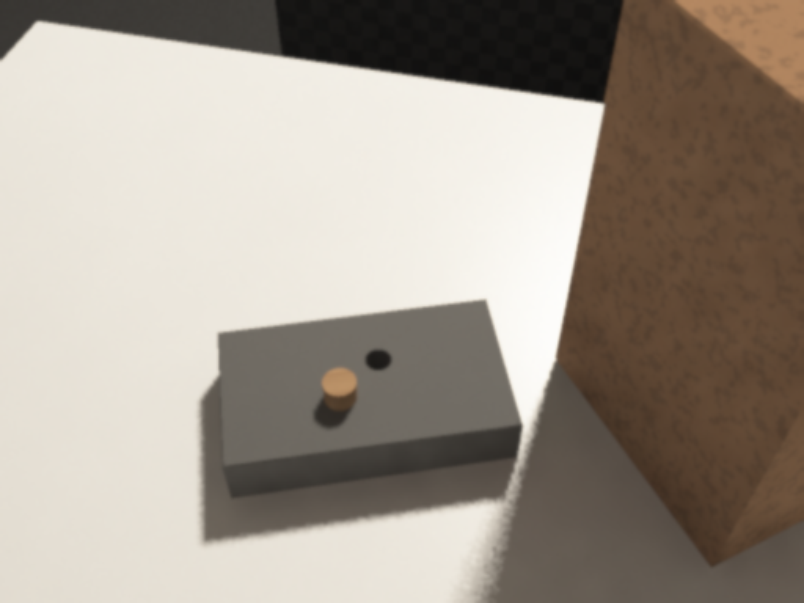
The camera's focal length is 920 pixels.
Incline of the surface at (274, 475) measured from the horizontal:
90 degrees
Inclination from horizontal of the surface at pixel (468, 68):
90 degrees
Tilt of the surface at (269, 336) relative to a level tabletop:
0 degrees
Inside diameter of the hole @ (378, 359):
1 cm
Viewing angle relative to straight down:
41 degrees
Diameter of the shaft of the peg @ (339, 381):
1 cm
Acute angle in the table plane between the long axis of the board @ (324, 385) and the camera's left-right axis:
9 degrees
